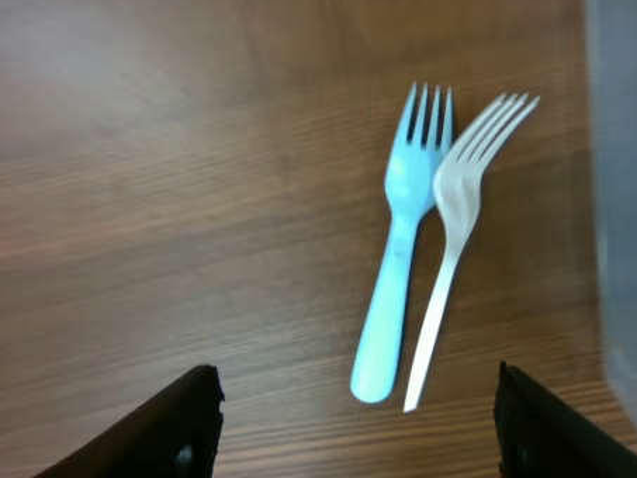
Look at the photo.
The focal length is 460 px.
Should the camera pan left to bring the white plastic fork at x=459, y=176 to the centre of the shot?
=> no
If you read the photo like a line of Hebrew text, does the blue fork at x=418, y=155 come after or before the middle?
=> before
